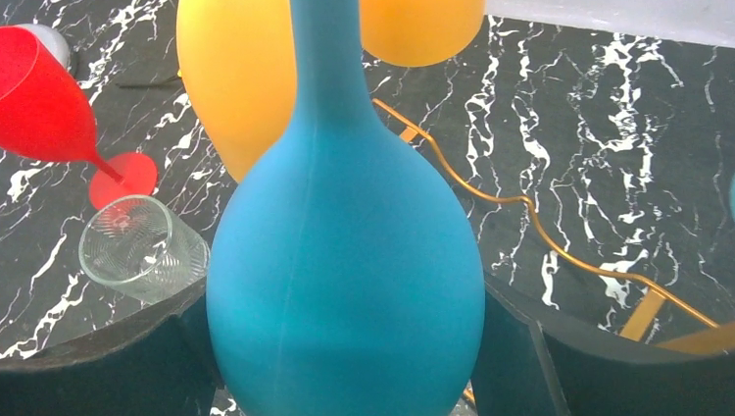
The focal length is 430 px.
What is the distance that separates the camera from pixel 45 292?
0.39m

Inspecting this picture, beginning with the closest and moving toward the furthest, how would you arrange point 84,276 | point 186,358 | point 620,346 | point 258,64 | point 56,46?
1. point 620,346
2. point 186,358
3. point 258,64
4. point 84,276
5. point 56,46

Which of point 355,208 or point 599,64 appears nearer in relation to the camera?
point 355,208

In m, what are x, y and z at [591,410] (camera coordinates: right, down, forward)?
(0.034, 0.031, 0.064)

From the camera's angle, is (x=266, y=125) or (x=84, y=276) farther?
(x=84, y=276)

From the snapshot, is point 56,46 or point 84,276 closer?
point 84,276

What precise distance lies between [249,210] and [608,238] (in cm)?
38.0

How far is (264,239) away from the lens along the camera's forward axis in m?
0.08

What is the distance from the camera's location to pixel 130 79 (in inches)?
19.92

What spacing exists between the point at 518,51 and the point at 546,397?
1.558 ft

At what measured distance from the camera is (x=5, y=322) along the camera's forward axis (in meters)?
0.38

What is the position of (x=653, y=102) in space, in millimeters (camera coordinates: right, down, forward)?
(290, -107, 439)

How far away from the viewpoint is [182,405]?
9.3 cm

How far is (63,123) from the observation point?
323 millimetres

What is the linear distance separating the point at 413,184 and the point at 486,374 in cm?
5.6

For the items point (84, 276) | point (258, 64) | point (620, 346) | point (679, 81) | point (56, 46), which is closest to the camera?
point (620, 346)

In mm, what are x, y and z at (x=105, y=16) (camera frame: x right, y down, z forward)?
(-352, -257, 560)

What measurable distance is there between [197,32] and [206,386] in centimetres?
12.2

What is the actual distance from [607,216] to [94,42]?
630 mm

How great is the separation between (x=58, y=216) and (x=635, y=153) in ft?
1.92

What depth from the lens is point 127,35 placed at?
0.54 meters

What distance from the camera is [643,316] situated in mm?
307

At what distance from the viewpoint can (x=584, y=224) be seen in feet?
1.27
